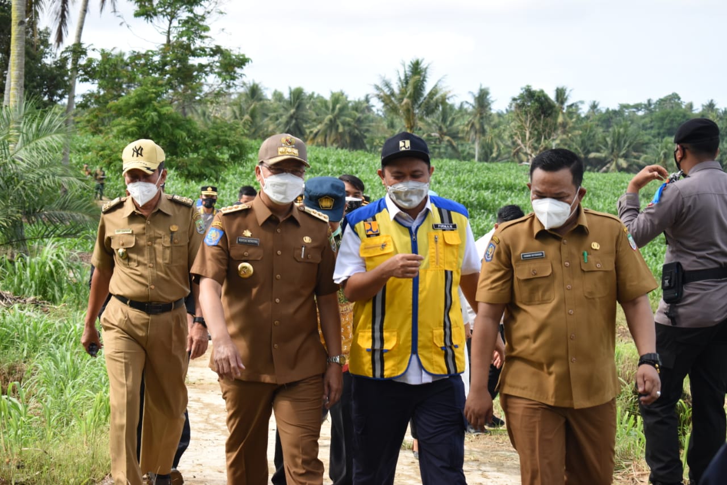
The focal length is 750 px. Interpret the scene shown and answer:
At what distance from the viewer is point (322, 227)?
4.16 metres

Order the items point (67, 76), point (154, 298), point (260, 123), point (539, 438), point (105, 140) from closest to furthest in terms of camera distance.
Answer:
1. point (539, 438)
2. point (154, 298)
3. point (105, 140)
4. point (67, 76)
5. point (260, 123)

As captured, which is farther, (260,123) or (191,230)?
(260,123)

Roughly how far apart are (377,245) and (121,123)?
1557cm

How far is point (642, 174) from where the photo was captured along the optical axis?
183 inches

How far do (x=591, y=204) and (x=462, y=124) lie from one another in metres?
45.9

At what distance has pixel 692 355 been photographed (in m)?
4.83

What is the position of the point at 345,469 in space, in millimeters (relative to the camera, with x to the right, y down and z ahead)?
(-122, 1497, 4941)

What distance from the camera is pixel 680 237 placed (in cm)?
493

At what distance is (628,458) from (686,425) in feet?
4.48

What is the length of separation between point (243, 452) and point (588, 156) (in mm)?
76257

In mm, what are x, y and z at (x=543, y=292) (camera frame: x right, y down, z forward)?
(841, 234, 3500)

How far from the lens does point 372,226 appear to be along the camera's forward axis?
3902mm

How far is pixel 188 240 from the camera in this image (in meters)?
4.89

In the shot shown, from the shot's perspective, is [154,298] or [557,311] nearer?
[557,311]

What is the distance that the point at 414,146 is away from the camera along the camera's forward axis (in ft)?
12.6

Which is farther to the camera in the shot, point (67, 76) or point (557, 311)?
point (67, 76)

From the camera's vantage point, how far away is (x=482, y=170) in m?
47.2

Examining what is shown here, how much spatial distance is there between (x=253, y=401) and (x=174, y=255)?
130 centimetres

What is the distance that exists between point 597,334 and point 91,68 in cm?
1939

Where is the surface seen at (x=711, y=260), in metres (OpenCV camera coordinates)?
(2.26, 0.11, 4.86)

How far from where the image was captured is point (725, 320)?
4.75 m

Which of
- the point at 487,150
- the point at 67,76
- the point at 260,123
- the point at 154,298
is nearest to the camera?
the point at 154,298
